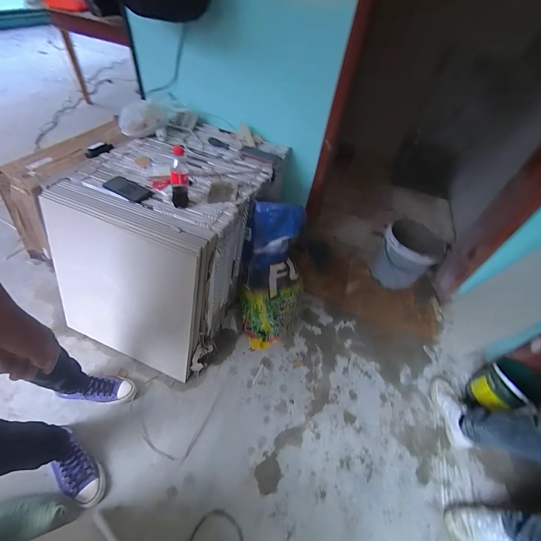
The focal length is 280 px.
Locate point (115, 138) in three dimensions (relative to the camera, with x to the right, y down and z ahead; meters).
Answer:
(-0.648, -0.552, 1.156)

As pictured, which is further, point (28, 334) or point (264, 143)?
point (264, 143)

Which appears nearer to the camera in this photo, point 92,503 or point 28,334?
point 28,334

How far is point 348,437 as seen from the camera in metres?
1.029

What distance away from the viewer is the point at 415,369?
1.212 metres

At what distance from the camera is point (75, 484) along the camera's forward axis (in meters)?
0.832

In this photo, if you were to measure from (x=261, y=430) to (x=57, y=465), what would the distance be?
634 millimetres

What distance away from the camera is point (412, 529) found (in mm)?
894

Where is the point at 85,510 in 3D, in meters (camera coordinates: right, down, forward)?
(-0.544, 0.706, 0.813)

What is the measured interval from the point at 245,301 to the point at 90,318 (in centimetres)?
61.6

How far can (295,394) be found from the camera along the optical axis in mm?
1105

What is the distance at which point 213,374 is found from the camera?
112.9 cm

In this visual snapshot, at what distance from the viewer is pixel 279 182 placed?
1211 millimetres

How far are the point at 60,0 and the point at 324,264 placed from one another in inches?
99.49

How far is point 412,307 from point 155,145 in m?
1.403

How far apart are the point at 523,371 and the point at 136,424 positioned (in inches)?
58.32

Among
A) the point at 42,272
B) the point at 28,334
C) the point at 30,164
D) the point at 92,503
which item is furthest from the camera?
the point at 42,272

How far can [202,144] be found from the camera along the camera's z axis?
1.166 m

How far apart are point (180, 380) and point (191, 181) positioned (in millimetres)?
766

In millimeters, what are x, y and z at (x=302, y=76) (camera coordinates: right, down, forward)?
(134, -811, 1156)

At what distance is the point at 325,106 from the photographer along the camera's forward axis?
4.244 feet

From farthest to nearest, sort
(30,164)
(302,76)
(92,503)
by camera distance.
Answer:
(302,76) → (30,164) → (92,503)

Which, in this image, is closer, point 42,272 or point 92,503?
point 92,503
